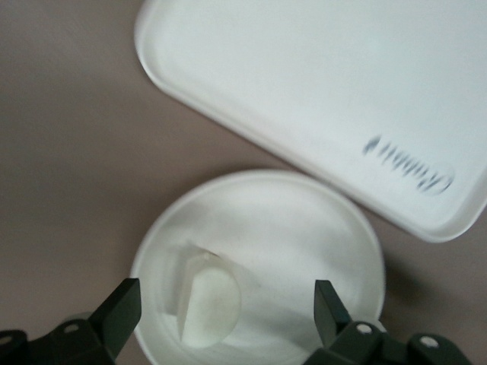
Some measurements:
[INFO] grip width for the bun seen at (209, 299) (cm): 4.7
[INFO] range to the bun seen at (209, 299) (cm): 21.6
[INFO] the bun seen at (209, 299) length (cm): 6.8
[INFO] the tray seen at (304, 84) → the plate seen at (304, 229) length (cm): 10.9
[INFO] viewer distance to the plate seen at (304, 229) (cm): 23.3
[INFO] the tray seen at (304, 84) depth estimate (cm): 21.2
